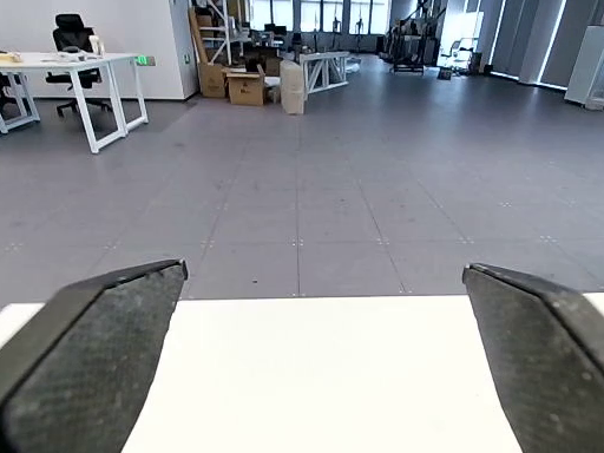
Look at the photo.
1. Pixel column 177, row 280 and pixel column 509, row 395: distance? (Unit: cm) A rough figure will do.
roughly 8 cm
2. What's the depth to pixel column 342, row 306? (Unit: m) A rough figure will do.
roughly 0.41 m
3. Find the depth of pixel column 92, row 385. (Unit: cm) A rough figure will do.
roughly 6 cm
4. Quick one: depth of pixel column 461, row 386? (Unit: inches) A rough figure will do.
roughly 12 in
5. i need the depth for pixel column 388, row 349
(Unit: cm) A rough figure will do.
roughly 35 cm
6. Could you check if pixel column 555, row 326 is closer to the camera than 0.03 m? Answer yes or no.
no
